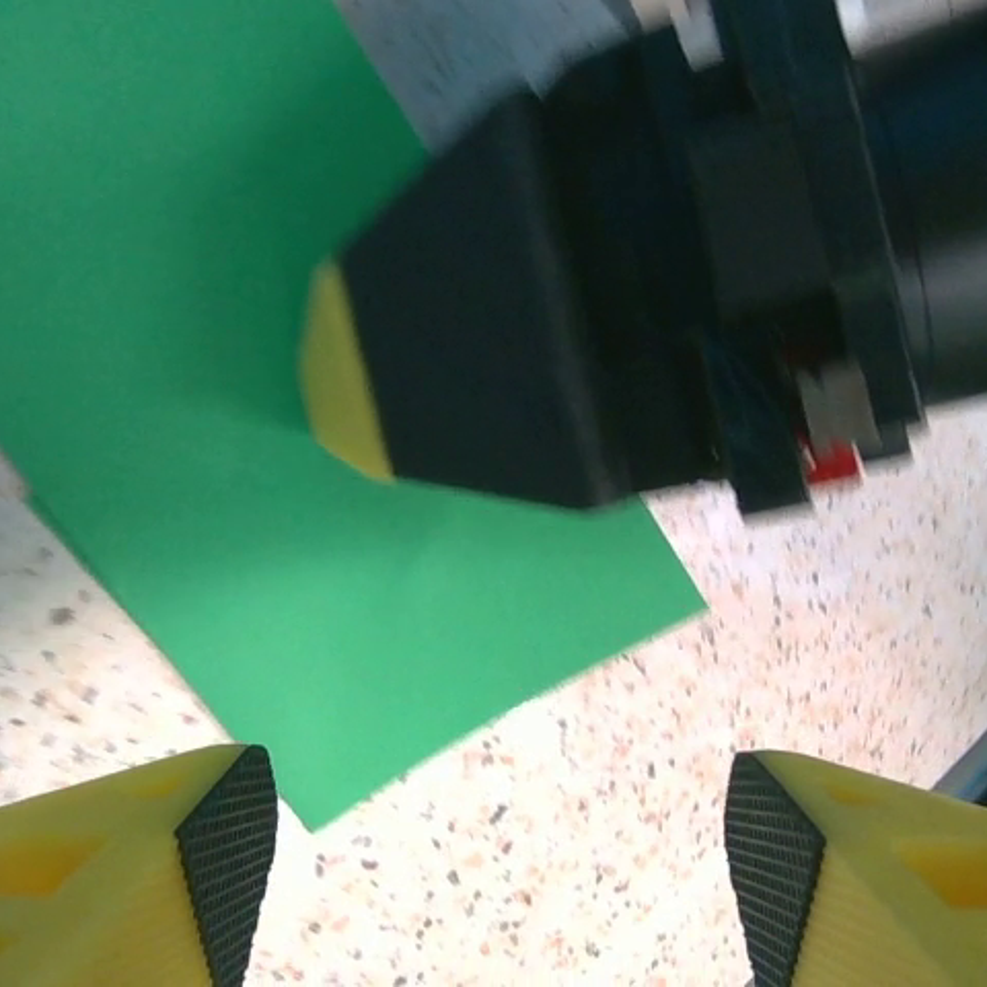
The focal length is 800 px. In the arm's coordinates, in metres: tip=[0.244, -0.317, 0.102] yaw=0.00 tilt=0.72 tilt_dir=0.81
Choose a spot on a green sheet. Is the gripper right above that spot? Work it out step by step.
Green sheet: pixel (89, 194)
Going straight down, the gripper lands at: (285, 660)
Offset right in the image ≈ -0.039 m
Offset up in the image ≈ 0.094 m
Image right, in the arm's axes = (cos(yaw), sin(yaw)) = (cos(0.00), sin(0.00)) = (1.000, 0.000)
Image up, in the arm's axes = (-sin(yaw), cos(yaw)) = (0.000, 1.000)
Move = offset right × image right + offset up × image up = -0.039 × (1.000, 0.000) + 0.094 × (0.000, 1.000) = (-0.039, 0.094) m
Target = tip + move = (0.244, -0.317) + (-0.039, 0.094) = (0.205, -0.223) m
Distance to move = √((-0.039)² + 0.094²) = 0.102 m
Lined up (within 0.02 m)? 0.102 ≥ 0.02, so no
